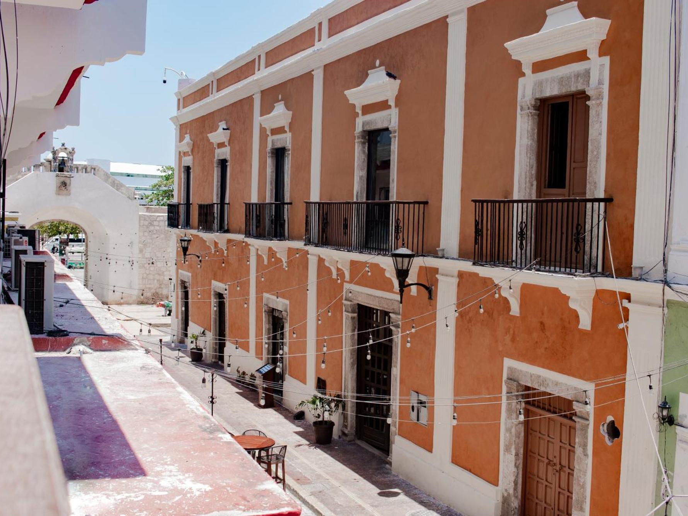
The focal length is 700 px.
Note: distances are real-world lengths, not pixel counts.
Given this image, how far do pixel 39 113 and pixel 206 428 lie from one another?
23.1ft

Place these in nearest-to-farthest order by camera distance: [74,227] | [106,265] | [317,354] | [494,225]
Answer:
[494,225]
[317,354]
[106,265]
[74,227]

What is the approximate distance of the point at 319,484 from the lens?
32.9 ft

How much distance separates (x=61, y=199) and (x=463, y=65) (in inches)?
847

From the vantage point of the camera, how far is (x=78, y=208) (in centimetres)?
2746

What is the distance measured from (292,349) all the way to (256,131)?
17.1ft

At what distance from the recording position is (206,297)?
65.6ft

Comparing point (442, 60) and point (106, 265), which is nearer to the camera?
point (442, 60)

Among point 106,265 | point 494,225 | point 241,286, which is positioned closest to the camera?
point 494,225

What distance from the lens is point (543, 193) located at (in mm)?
8079

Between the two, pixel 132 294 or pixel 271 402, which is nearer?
pixel 271 402

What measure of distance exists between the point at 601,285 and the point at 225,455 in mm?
4870

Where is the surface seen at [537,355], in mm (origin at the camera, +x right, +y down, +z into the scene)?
(2179, 1096, 7847)

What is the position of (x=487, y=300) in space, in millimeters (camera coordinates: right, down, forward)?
(1772, 520, 8628)

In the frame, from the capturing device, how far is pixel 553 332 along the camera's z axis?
7615 mm

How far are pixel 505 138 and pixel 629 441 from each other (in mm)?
3717

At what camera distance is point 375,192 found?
11.6m

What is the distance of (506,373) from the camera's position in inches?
327

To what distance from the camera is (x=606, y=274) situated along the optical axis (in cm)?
689

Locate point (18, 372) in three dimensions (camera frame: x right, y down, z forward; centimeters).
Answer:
(-40, 14, 87)

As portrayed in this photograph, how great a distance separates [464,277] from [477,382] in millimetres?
1342

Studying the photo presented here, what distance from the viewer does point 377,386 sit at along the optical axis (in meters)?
11.5

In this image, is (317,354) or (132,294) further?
(132,294)
